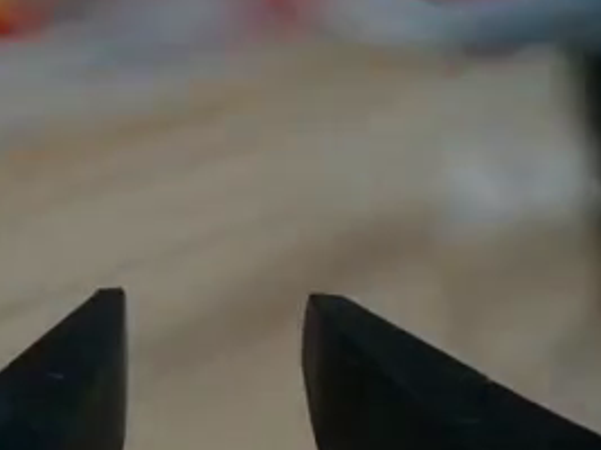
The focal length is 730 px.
1. Please estimate how far the surface at (192, 25) lies from the surface at (127, 160). (in cm)
around 7.1 cm
2. The surface at (1, 230) and the surface at (192, 25): how much farther off is the second one? (in cm)
around 7.1 cm
3. distance from camera to the surface at (395, 129)? (in cm)
around 41.0 cm
4. What's the distance from my viewpoint to the surface at (284, 230)? (in cm)
around 34.3 cm
